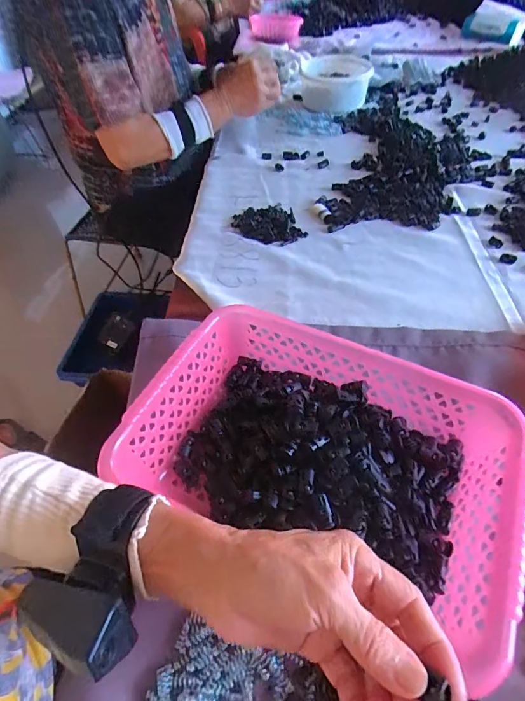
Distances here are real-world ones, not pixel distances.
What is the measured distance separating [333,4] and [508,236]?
1230mm

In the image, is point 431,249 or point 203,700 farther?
point 431,249

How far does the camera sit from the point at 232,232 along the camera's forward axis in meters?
0.614

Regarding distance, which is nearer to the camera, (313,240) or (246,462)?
(246,462)

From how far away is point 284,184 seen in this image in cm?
70.2

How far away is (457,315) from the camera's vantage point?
1.596ft

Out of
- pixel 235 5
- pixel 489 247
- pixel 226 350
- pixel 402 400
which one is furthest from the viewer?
pixel 235 5

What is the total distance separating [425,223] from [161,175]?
0.530 m

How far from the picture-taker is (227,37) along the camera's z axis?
1.600 metres

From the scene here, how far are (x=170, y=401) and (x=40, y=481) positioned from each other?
0.421 feet

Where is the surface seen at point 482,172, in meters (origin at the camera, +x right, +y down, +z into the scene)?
(0.396, -0.320, 0.684)

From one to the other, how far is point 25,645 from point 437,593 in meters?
0.304

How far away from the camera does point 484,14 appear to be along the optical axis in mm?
1114

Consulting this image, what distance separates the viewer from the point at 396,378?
0.362m

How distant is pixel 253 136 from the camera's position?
0.785 metres

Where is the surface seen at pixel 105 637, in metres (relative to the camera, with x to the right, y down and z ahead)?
(-0.081, 0.148, 0.196)

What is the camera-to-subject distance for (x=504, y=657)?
0.222 meters

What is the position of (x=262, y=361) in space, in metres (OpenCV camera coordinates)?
(0.000, 0.012, 0.426)

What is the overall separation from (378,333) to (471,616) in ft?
0.967

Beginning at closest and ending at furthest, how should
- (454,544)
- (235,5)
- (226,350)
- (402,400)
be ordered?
(454,544)
(402,400)
(226,350)
(235,5)

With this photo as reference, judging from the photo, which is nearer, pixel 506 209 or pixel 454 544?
pixel 454 544

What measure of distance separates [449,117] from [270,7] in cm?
104.2

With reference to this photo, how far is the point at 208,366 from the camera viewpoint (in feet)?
1.311
